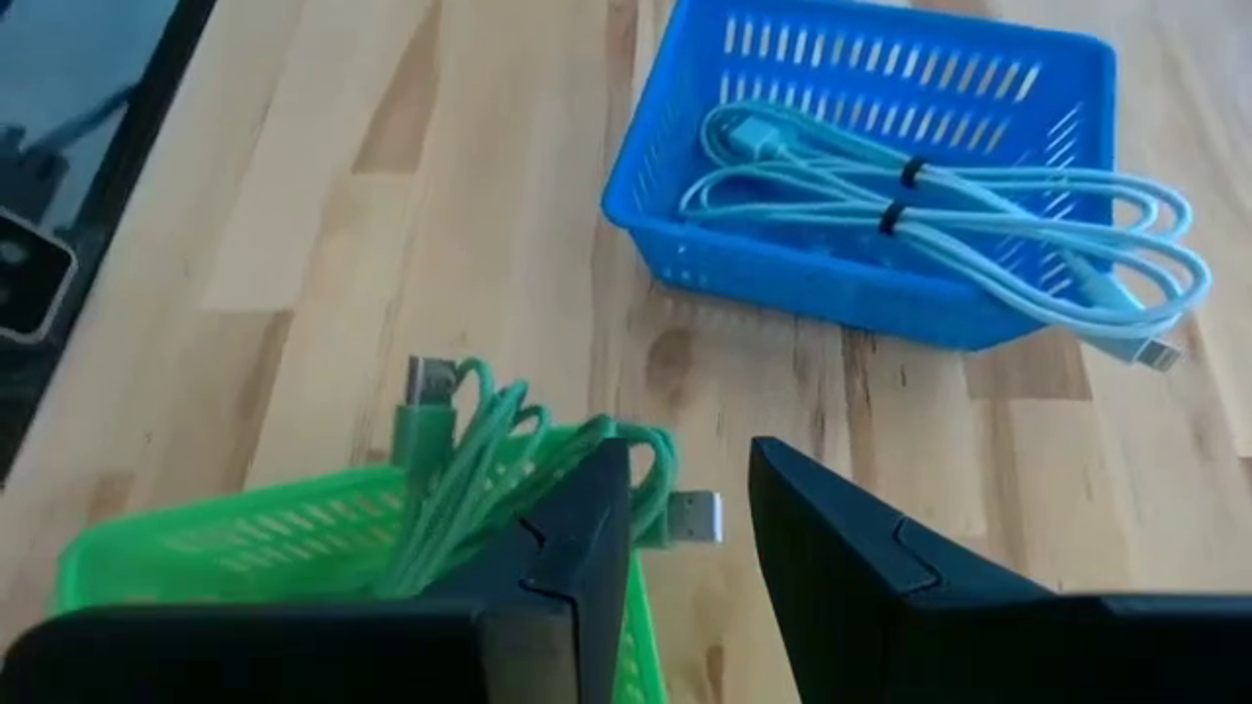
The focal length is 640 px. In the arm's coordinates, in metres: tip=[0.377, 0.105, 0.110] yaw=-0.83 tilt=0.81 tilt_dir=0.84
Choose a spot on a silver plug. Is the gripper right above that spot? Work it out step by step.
Silver plug: at (695, 513)
Going straight down, the gripper lands at: (701, 514)
Offset right in the image ≈ -0.001 m
Offset up in the image ≈ 0.001 m
Image right, in the arm's axes = (cos(yaw), sin(yaw)) = (cos(-0.83), sin(-0.83)) = (0.675, -0.738)
Image up, in the arm's axes = (-sin(yaw), cos(yaw)) = (0.738, 0.675)
Move = offset right · image right + offset up · image up = -0.001 · (0.675, -0.738) + 0.001 · (0.738, 0.675) = (0.000, 0.001) m
Target = tip + move = (0.377, 0.105) + (0.000, 0.001) = (0.377, 0.106) m
Distance to move = √(0.000² + 0.001²) = 0.001 m
Lined up (within 0.02 m)? 0.001 < 0.02, so yes
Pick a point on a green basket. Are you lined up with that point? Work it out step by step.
Green basket: at (196, 570)
Going straight down, the gripper lands at: (701, 514)
Offset right in the image ≈ -0.158 m
Offset up in the image ≈ -0.007 m
Image right, in the arm's axes = (cos(yaw), sin(yaw)) = (cos(-0.83), sin(-0.83)) = (0.675, -0.738)
Image up, in the arm's axes = (-sin(yaw), cos(yaw)) = (0.738, 0.675)
Move = offset right · image right + offset up · image up = -0.158 · (0.675, -0.738) + (-0.007) · (0.738, 0.675) = (-0.112, 0.112) m
Target = tip + move = (0.377, 0.105) + (-0.112, 0.112) = (0.265, 0.217) m
Distance to move = √((-0.112)² + 0.112²) = 0.158 m
Lined up (within 0.02 m)? 0.158 ≥ 0.02, so no
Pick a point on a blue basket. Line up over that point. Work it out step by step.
Blue basket: at (861, 155)
Going straight down, the gripper lands at: (701, 514)
Offset right in the image ≈ 0.066 m
Offset up in the image ≈ 0.142 m
Image right, in the arm's axes = (cos(yaw), sin(yaw)) = (cos(-0.83), sin(-0.83)) = (0.675, -0.738)
Image up, in the arm's axes = (-sin(yaw), cos(yaw)) = (0.738, 0.675)
Move = offset right · image right + offset up · image up = 0.066 · (0.675, -0.738) + 0.142 · (0.738, 0.675) = (0.149, 0.047) m
Target = tip + move = (0.377, 0.105) + (0.149, 0.047) = (0.526, 0.152) m
Distance to move = √(0.149² + 0.047²) = 0.156 m
Lined up before the move (within 0.02 m)? 0.156 ≥ 0.02, so no
